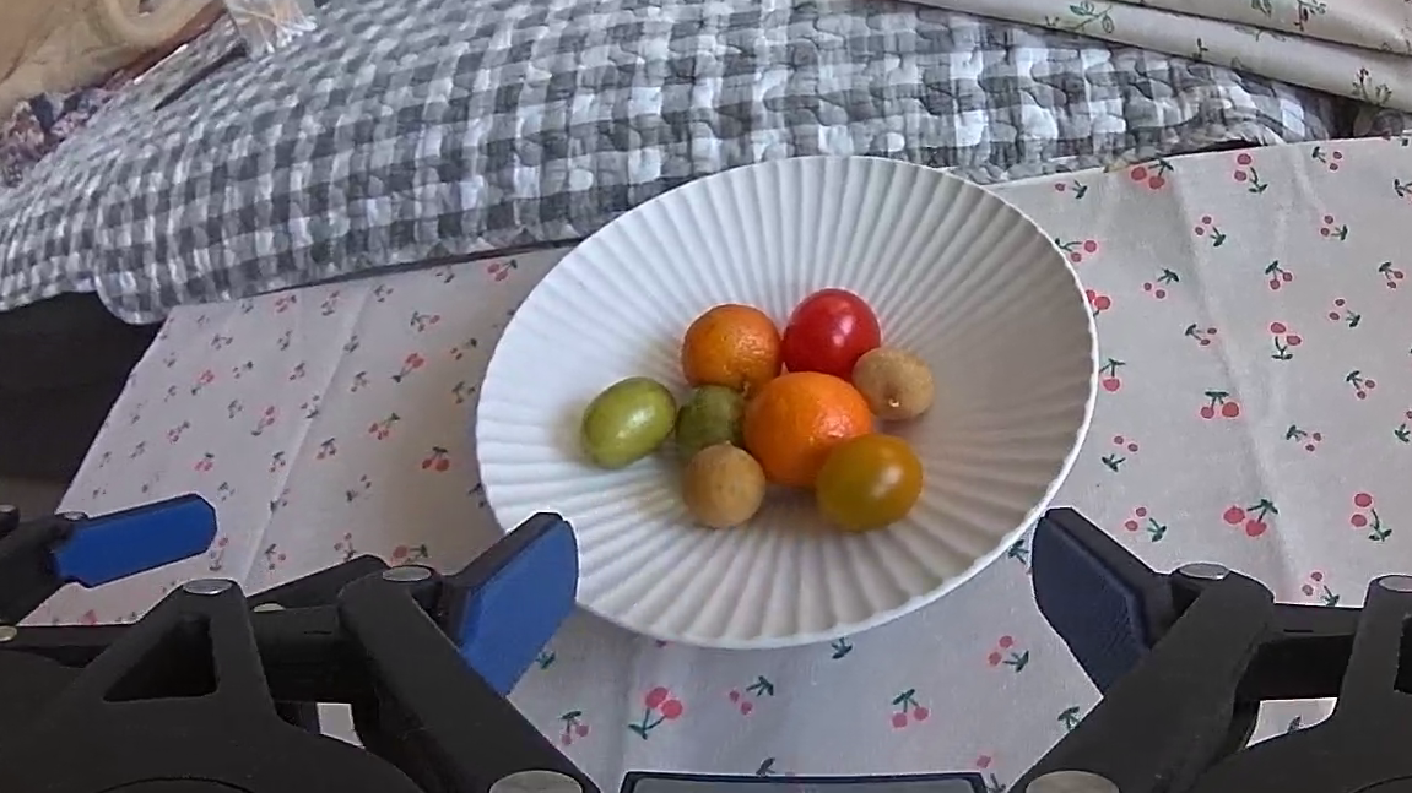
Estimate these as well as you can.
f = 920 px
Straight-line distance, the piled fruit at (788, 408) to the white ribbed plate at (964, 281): 90 mm.
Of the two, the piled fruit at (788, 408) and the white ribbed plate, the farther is the white ribbed plate.
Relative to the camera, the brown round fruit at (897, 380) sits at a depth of 304 mm.
